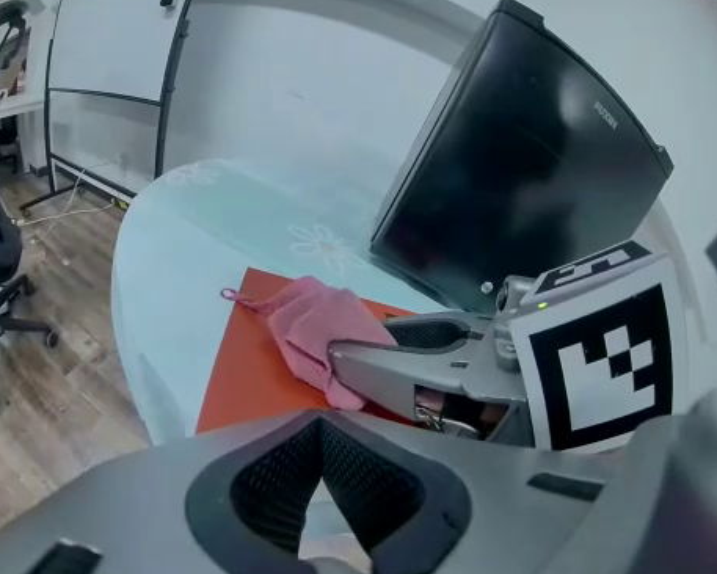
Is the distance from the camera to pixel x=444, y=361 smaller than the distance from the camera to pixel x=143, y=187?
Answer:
Yes
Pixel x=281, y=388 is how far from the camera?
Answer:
154 millimeters
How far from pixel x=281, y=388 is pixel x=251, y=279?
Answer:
114 millimeters
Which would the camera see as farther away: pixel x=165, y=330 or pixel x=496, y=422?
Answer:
Pixel x=165, y=330
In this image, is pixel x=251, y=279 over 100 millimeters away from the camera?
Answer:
Yes
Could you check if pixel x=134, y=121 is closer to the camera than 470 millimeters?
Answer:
No
